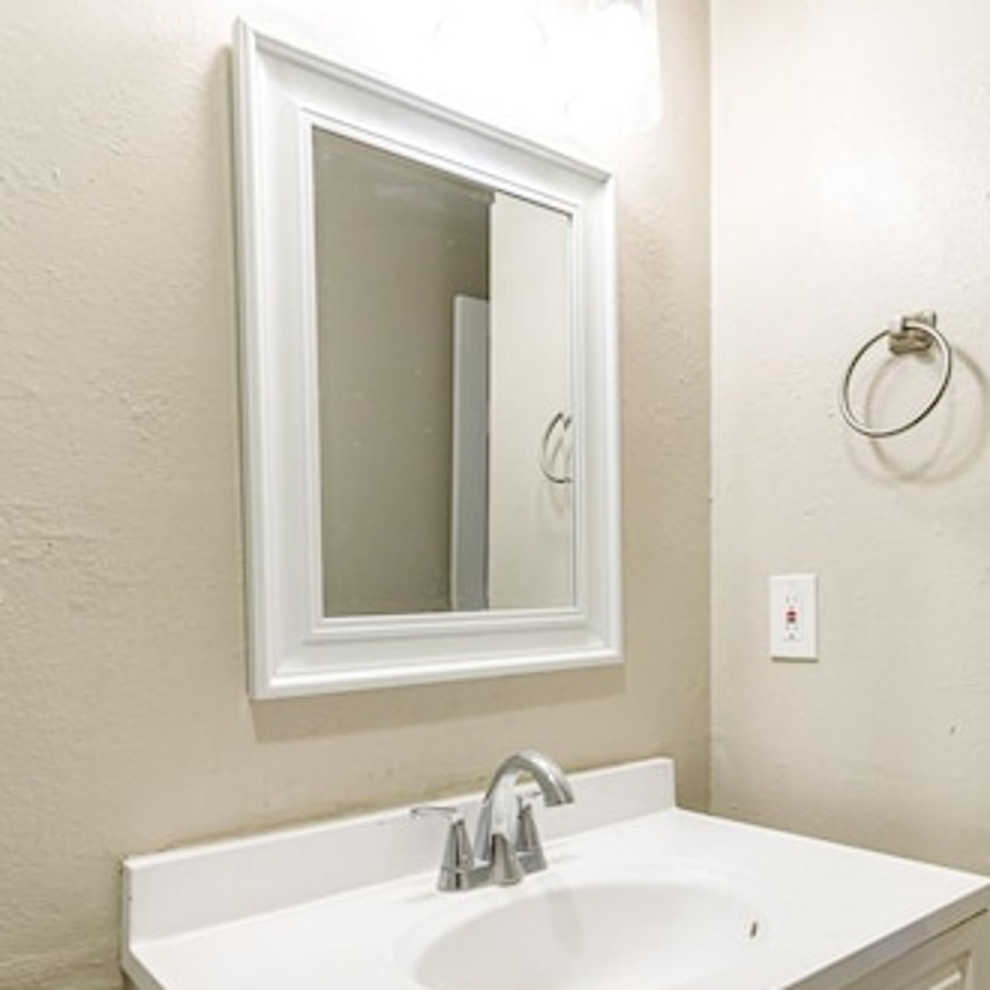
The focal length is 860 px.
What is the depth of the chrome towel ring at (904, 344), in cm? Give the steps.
Opposite edges: (896, 318), (896, 437)
Actual size: about 14.7 cm
Size in the image = 437 - 318 = 119 px
Distance from the camera = focal length * actual size / size in the image = 860 * 14.7 / 119 = 106.2 cm
